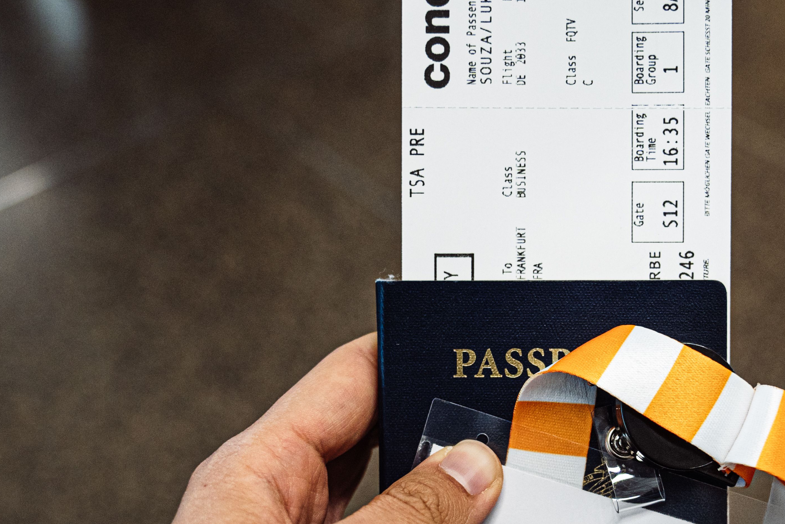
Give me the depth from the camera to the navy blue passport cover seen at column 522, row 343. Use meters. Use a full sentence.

The camera is separated from the navy blue passport cover seen at column 522, row 343 by 0.339 meters.

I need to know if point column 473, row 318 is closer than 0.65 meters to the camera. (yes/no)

yes

